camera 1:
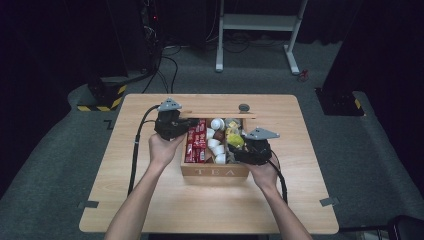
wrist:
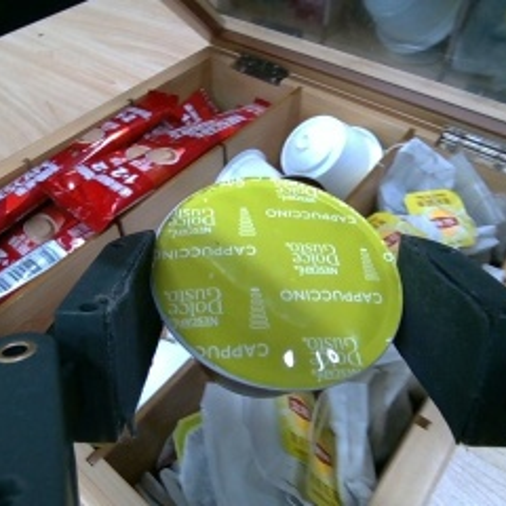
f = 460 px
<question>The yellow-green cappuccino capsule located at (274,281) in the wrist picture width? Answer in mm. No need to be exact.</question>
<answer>47 mm.</answer>
